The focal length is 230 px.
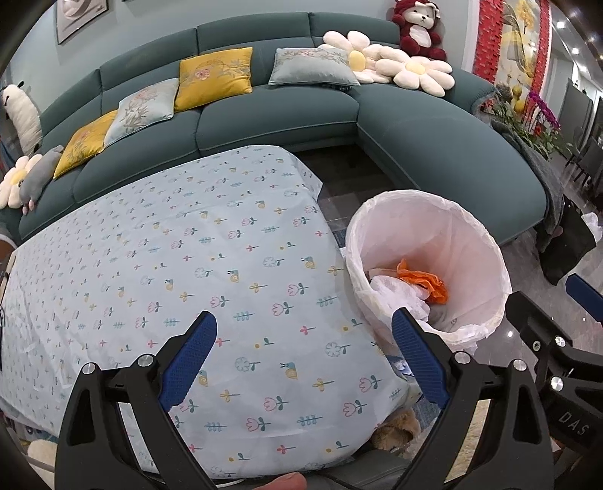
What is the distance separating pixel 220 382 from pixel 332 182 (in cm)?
103.4

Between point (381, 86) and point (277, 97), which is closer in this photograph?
point (277, 97)

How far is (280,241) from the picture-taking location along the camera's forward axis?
12.57 inches

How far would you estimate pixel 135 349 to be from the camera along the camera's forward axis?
21.8cm

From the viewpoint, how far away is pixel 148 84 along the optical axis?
0.888 meters

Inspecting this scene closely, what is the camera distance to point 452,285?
366 mm

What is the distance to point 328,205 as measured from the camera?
1000 millimetres

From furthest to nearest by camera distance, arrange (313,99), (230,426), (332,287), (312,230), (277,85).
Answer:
(277,85) → (313,99) → (312,230) → (332,287) → (230,426)

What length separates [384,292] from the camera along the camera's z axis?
0.343m

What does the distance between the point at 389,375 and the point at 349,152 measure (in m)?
1.273

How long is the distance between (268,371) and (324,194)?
0.922m

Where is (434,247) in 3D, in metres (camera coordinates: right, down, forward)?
(0.246, 0.005, 0.383)

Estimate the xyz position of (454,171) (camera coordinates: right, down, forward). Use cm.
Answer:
(41.8, -20.2, 51.5)

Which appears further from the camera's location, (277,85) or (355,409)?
(277,85)

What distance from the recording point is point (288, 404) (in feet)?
0.623

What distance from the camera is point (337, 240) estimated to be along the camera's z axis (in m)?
0.874

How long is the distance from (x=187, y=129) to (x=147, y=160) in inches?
8.10

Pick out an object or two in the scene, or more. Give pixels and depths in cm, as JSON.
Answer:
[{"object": "floral tablecloth", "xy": [170, 264], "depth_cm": 30.0}, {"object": "teal corner sofa", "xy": [433, 151], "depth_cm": 57.0}]
